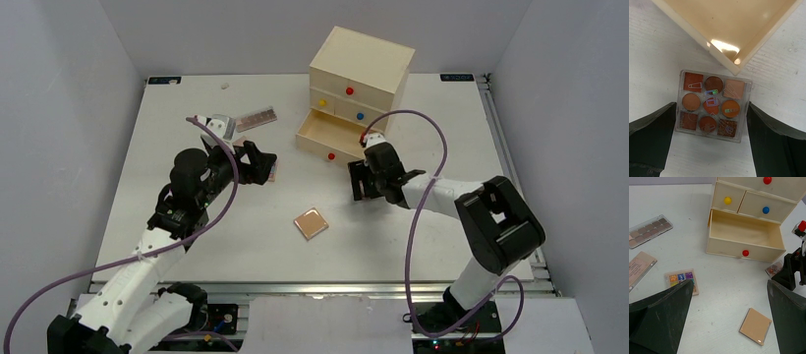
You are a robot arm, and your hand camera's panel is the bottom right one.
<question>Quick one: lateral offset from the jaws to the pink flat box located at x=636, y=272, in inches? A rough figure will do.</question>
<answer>left 9 in</answer>
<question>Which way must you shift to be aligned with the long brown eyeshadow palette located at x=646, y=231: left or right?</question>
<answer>left</answer>
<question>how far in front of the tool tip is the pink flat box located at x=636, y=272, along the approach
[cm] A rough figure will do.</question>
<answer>12 cm</answer>
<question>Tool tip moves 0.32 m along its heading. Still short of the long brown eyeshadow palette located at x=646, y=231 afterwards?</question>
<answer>no</answer>
